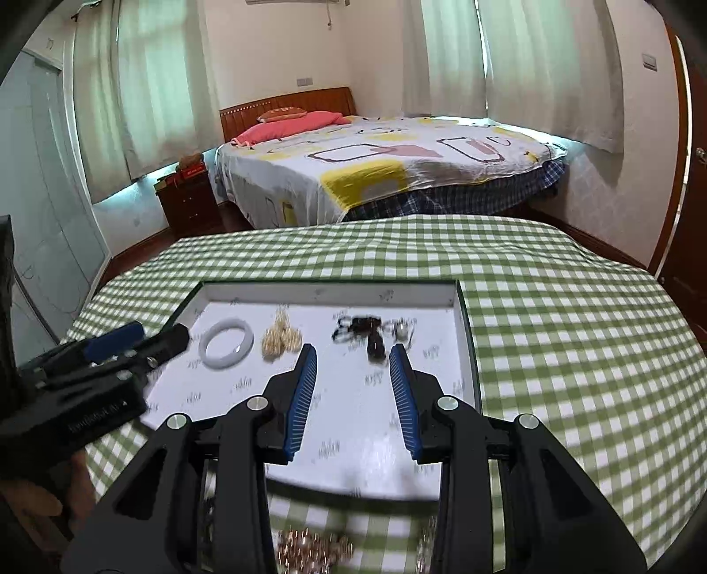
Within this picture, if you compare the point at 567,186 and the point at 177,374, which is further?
the point at 567,186

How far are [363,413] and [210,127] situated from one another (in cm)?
245.8

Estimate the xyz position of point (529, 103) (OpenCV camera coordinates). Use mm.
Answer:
(967, -995, 1009)

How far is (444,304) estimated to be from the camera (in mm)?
284

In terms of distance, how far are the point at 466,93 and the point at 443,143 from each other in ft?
3.079

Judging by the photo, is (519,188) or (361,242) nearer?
(361,242)

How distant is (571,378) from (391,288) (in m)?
0.214

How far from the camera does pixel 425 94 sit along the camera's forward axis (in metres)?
1.574

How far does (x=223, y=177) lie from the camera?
5.685ft

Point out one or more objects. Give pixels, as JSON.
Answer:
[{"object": "pearl ring", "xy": [401, 332]}, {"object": "white bangle", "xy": [226, 345]}]

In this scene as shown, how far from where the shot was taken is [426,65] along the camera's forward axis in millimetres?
1411

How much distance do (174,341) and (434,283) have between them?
0.786 ft

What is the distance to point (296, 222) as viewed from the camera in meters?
0.731

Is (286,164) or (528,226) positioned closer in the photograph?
(528,226)

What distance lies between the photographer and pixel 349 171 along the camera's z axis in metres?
0.566

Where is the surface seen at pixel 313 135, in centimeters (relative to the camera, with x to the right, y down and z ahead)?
(-24.3, -91.2, 147.1)

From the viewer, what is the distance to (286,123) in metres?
1.812

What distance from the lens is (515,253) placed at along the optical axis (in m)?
0.344
